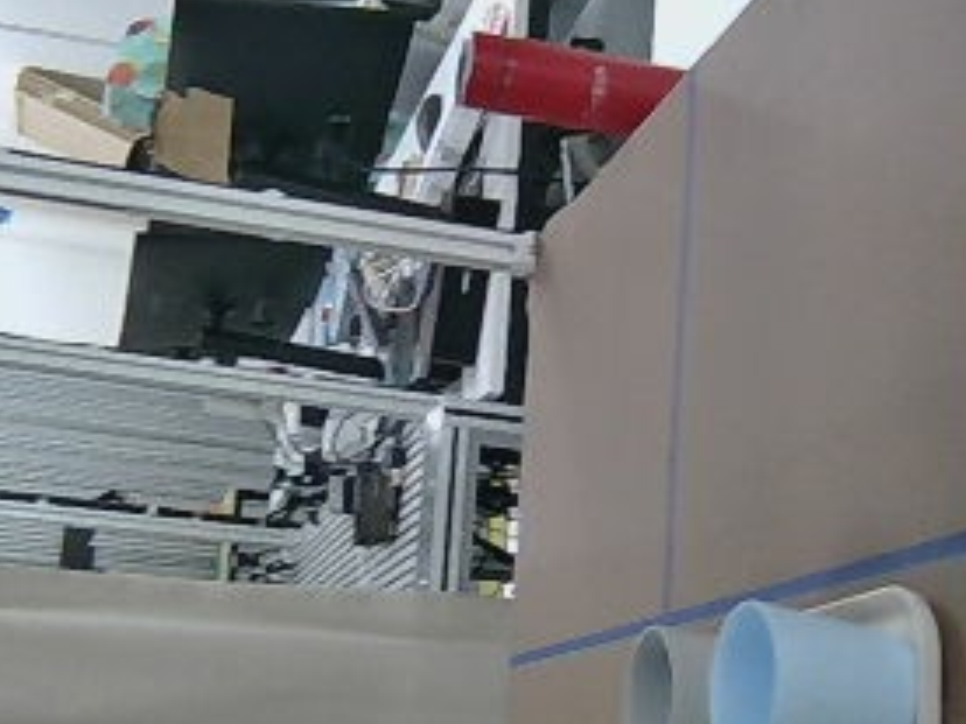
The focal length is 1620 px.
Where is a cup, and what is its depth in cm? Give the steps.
Position in the image: (806, 683)
Edge pixels: (712, 685), (915, 685)
Apparent span = 915 - 712 = 203 px
Real span ~ 9.5 cm
Distance from the camera = focal length * real span / apparent span = 1620 * 9.5 / 203 = 75.8 cm
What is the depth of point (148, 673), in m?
1.963
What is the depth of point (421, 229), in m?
1.489
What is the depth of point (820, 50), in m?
0.946
